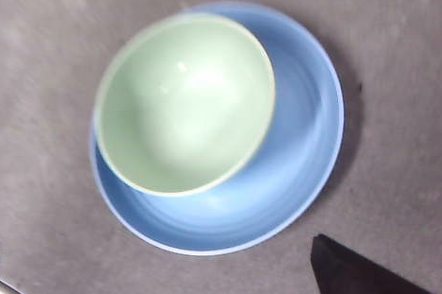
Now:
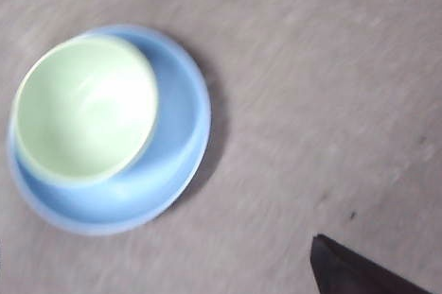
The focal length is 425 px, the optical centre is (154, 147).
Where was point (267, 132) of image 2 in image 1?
hidden
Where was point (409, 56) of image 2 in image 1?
out of view
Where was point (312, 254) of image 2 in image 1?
on the gripper
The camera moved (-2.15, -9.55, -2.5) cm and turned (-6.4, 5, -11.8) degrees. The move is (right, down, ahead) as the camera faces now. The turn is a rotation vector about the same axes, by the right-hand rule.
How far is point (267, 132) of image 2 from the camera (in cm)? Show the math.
Match in image 1: hidden, so can't triangulate
Estimated depth: about 36.8 cm
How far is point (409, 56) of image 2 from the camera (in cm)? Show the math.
Match in image 1: out of view, so can't triangulate
Estimated depth: about 34.9 cm
